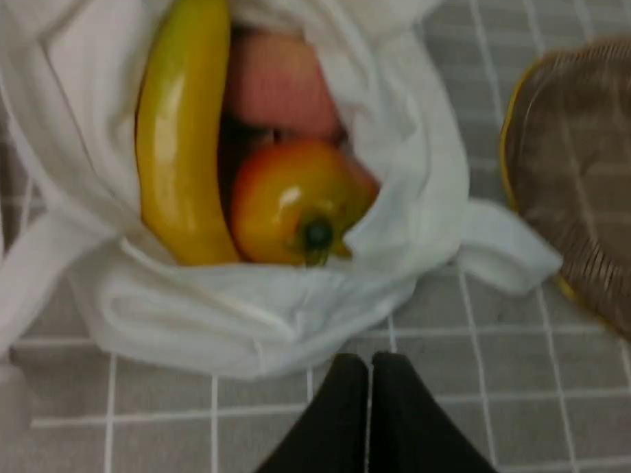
**Question:** Assess if the surface at (508, 321) is at a larger distance from the camera than the surface at (51, 53).
**Answer:** yes

**Question:** Assess if the surface at (129, 257) is at a larger distance from the camera than the surface at (328, 127).
**Answer:** no

**Question:** Assess if the surface at (319, 239) is at a larger distance from the camera than the surface at (614, 153).
**Answer:** no

**Question:** Report the depth value at the bag located at (247, 313).
**Answer:** The bag located at (247, 313) sits about 253 millimeters away.

**Question:** In this image, is the surface at (169, 22) over 600 millimeters away from the camera?
**Answer:** no

**Question:** How far is it from the surface at (129, 257) over to the surface at (169, 22)?
**Answer:** About 101 millimeters.

